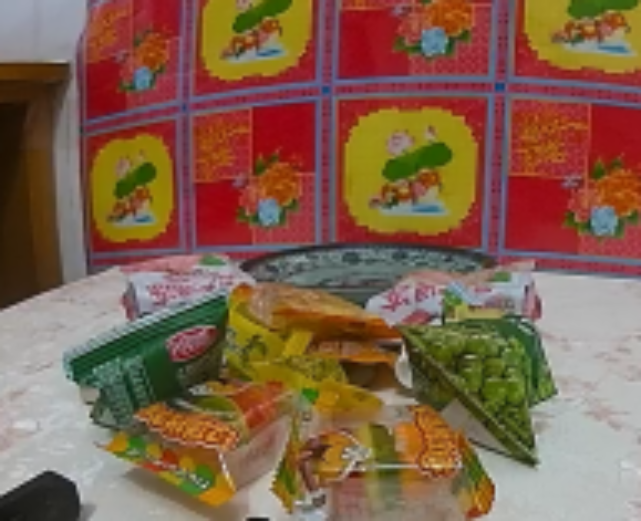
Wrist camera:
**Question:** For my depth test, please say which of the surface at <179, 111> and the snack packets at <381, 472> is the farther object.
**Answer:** the surface at <179, 111>

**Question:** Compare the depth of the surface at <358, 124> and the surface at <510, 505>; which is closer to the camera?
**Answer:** the surface at <510, 505>

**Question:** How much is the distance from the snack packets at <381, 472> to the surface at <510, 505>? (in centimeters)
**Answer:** approximately 4.1 cm

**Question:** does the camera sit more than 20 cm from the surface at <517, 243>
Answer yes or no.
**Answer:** yes

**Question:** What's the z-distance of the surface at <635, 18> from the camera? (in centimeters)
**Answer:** approximately 37.7 cm

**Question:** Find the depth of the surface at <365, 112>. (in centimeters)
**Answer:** approximately 47.3 cm

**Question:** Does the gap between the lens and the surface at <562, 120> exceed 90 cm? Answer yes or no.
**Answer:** no

